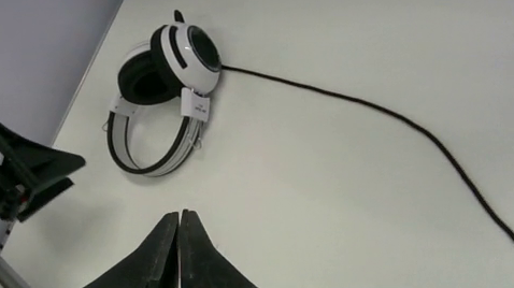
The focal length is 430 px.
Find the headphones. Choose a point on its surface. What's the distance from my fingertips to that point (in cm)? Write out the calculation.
Where the fingertips would meet: at (180, 220), depth ≈ 14.9 cm
Headphones: at (173, 66), depth ≈ 49.9 cm
Ahead = object depth - fingertip depth = 49.9 - 14.9 = 35.0 cm
Right of the fingertips ≈ -2.1 cm
Down from the fingertips ≈ -13.6 cm
Straight-line distance = sqrt(ahead^2 + right^2 + down^2) = sqrt(35.0^2 + (-2.1)^2 + (-13.6)^2) = 37.6 cm
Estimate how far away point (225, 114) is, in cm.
53.6
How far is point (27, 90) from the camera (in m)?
0.781
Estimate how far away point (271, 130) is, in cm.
48.5
